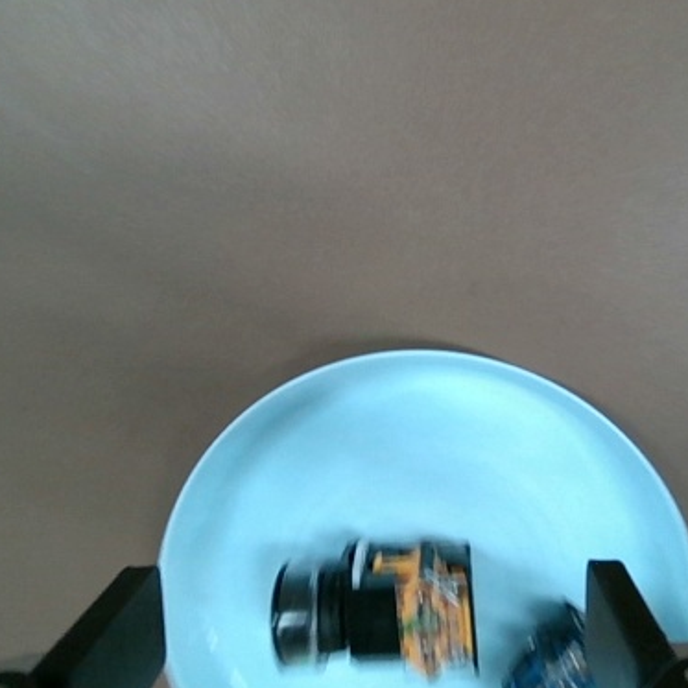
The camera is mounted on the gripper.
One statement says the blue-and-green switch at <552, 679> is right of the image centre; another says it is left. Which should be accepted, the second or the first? the first
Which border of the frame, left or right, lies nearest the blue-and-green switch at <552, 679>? right
